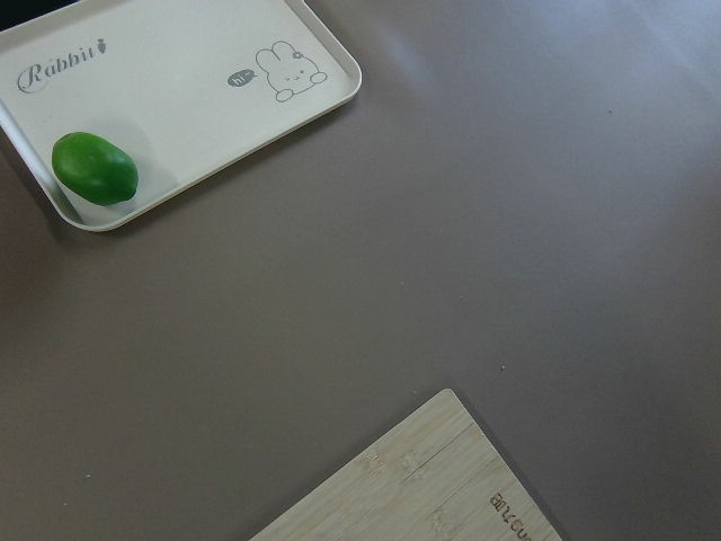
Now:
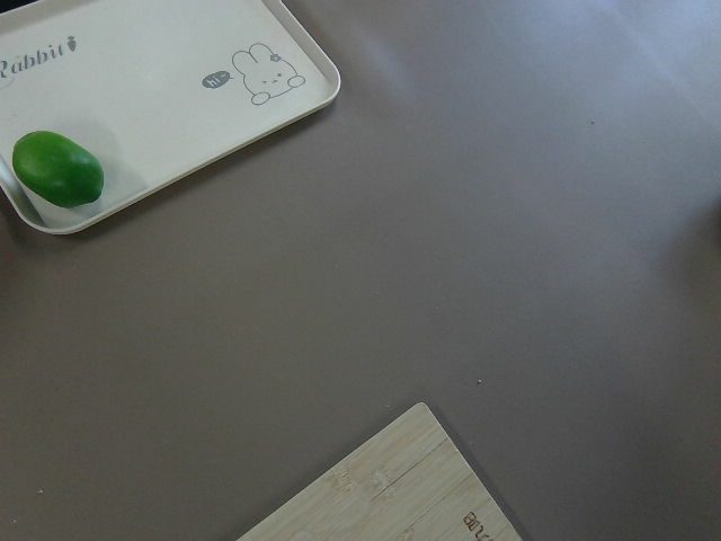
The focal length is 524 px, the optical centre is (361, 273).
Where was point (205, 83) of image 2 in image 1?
[230, 82]
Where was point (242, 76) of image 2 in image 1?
[266, 73]
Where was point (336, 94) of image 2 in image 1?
[357, 89]
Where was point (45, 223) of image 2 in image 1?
[84, 221]
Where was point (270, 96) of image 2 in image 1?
[294, 93]
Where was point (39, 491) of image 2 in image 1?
[88, 476]
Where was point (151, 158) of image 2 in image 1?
[181, 156]
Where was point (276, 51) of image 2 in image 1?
[298, 48]
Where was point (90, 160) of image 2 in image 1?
[126, 160]
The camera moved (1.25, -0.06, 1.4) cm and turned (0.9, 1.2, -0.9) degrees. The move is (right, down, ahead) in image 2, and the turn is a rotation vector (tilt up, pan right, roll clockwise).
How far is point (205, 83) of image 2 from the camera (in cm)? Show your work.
Same point in image 1: (230, 82)
Lens distortion: small
Without the rotation = (230, 82) rotated by (-0.9, -1.2, 0.9) degrees = (222, 88)
Shift in x = 222 − 205 = 17 px
Pixels from centre = 222 − 361 = -139 px
Depth = (focal length × move right − pixels from centre × move ahead) ÷ shift = (524 × 1.25 − (-139) × 1.4) ÷ 17 = (655 − (-194.6)) ÷ 17 = 849.6 ÷ 17 = 50.0 cm
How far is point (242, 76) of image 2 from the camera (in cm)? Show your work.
Same point in image 1: (266, 73)
Lens distortion: small
Without the rotation = (266, 73) rotated by (-0.9, -1.2, 0.9) degrees = (258, 80)
Shift in x = 258 − 242 = 16 px
Pixels from centre = 258 − 361 = -103 px
Depth = (focal length × move right − pixels from centre × move ahead) ÷ shift = (524 × 1.25 − (-103) × 1.4) ÷ 16 = (655 − (-144.2)) ÷ 16 = 799.2 ÷ 16 = 50.0 cm
